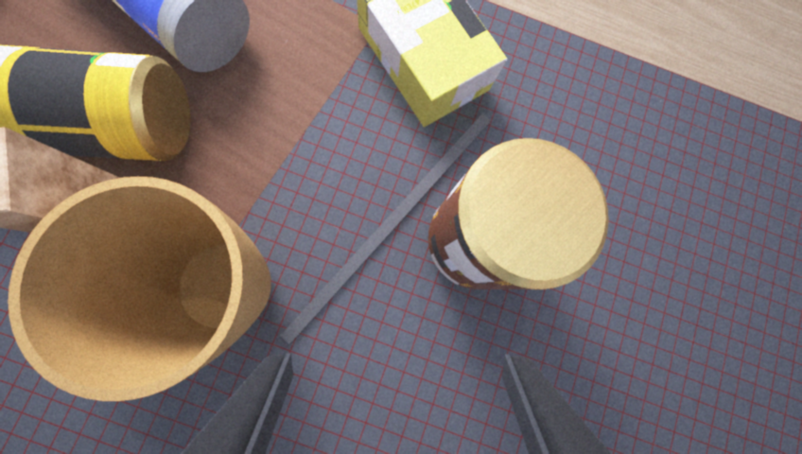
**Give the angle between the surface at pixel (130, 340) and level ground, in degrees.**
82°

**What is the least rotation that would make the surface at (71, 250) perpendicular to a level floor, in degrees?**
5°

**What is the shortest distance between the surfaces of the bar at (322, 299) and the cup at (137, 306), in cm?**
2.0 cm

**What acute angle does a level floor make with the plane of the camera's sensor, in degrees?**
10°

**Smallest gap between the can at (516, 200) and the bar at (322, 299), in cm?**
1.5 cm

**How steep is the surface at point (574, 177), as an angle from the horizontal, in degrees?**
0°

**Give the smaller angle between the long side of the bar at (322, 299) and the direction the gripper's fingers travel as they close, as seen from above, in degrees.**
49°

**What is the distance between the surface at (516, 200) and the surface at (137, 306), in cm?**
22.3 cm

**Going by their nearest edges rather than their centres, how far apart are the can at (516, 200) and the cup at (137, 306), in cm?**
10.1 cm

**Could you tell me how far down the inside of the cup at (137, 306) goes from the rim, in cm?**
10.2 cm

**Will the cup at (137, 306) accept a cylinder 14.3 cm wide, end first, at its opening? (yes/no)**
no

